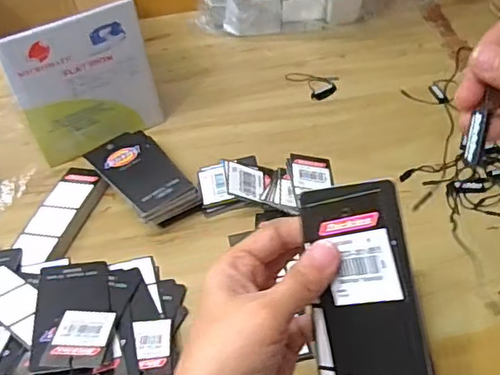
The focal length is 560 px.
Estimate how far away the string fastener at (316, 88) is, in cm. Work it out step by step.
Edge pixels: (286, 80), (337, 89)
Real span: about 5.7 cm
Span in the image = sqrt((337 - 286)^2 + (89 - 80)^2) = 52 px
Distance = focal length * real span / span in the image = 560 * 5.7 / 52 = 61.4 cm
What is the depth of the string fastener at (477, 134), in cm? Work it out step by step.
Edge pixels: (480, 109), (470, 167)
Real span: about 2.9 cm
Span in the image = sqrt((480 - 470)^2 + (167 - 109)^2) = 59 px
Distance = focal length * real span / span in the image = 560 * 2.9 / 59 = 27.5 cm
